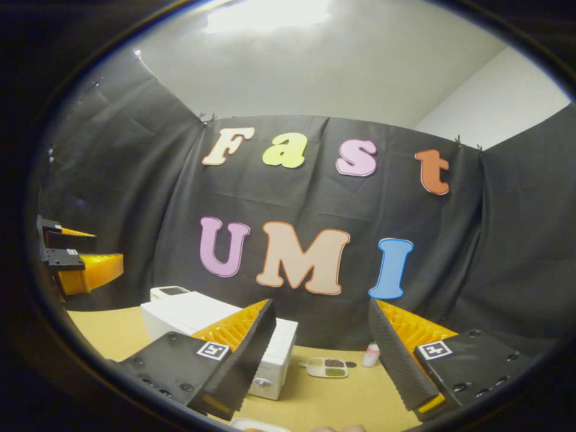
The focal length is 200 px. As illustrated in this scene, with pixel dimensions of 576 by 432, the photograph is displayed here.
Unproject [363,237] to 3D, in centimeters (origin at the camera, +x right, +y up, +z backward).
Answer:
(30.5, -10.1, -72.5)

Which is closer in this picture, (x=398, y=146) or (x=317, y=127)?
(x=398, y=146)

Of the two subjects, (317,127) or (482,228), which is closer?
(482,228)

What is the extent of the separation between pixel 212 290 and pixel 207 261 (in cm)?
16.0

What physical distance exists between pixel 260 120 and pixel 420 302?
139.0 centimetres

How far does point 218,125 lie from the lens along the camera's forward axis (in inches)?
44.50

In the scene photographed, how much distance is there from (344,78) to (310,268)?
6.872 feet

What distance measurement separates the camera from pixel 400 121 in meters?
1.865

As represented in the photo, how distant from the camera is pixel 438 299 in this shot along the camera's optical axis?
57.5 cm

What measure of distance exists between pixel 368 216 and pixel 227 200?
67.0 cm

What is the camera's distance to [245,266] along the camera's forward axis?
826mm

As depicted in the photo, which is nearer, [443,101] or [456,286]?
[456,286]

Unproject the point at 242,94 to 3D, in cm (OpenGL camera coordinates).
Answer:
(-64.3, 166.8, -187.1)

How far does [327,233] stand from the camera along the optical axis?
0.766m

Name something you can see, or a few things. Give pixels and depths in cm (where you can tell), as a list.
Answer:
- small divided food tray (326,366)
- bottle (370,353): 48.3 cm
- microwave oven (203,324)

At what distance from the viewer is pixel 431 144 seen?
0.736 metres

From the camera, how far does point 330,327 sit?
0.671m

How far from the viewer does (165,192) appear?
39.13 inches
